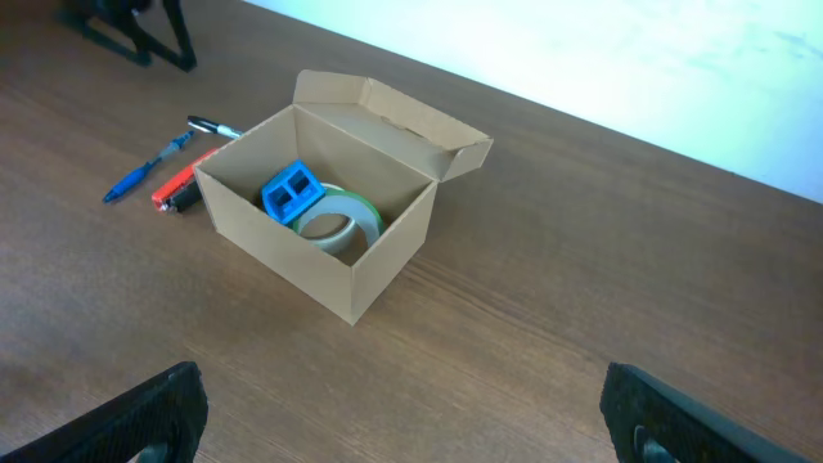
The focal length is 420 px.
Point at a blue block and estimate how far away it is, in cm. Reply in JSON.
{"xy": [292, 190], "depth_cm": 39.9}
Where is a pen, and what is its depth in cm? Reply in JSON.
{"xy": [133, 179], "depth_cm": 49.1}
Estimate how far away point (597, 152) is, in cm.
63.5
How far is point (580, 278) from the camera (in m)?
0.482
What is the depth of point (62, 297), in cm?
40.1
